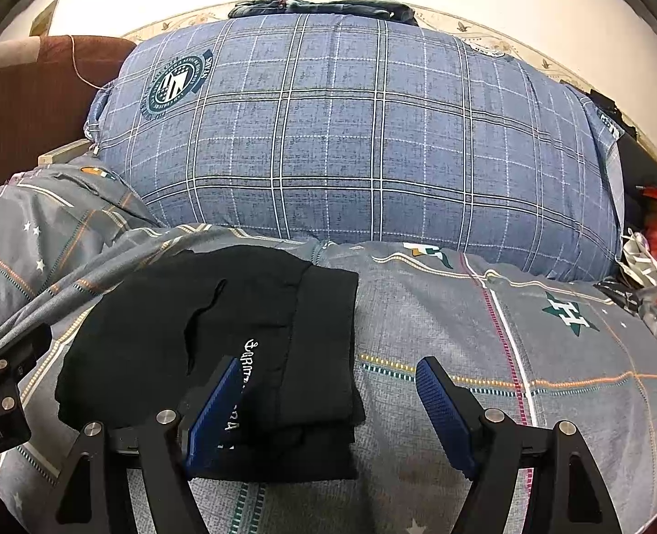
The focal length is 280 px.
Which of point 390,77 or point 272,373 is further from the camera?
point 390,77

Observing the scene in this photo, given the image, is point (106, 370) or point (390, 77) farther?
point (390, 77)

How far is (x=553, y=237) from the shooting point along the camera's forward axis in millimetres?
412

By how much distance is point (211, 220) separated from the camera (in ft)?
1.50

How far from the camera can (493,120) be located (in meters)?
0.39

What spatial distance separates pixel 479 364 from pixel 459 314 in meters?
0.07

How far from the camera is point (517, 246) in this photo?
427 mm

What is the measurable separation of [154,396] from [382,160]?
417mm

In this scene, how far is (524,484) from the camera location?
108 millimetres

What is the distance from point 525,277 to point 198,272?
0.45 m

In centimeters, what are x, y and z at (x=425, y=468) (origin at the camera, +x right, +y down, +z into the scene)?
(5.8, 11.8, 12.7)

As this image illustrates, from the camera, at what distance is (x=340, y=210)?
0.44 meters

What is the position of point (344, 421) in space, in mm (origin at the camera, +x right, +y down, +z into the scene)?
(9, 86, 140)

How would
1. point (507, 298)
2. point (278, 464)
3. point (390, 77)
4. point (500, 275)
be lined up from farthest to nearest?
1. point (390, 77)
2. point (500, 275)
3. point (507, 298)
4. point (278, 464)

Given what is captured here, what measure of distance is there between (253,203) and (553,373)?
0.47 metres

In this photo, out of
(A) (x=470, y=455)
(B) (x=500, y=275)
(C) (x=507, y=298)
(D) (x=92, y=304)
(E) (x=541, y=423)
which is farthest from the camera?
(B) (x=500, y=275)

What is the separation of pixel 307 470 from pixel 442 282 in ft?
0.86

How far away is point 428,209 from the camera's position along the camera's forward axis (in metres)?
0.43

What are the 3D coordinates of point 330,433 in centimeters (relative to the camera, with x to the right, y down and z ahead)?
(0.1, 9.2, 13.7)

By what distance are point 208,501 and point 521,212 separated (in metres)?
0.56

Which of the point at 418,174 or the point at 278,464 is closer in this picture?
the point at 278,464

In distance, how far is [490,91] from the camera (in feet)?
1.25

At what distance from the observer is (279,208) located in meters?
0.44
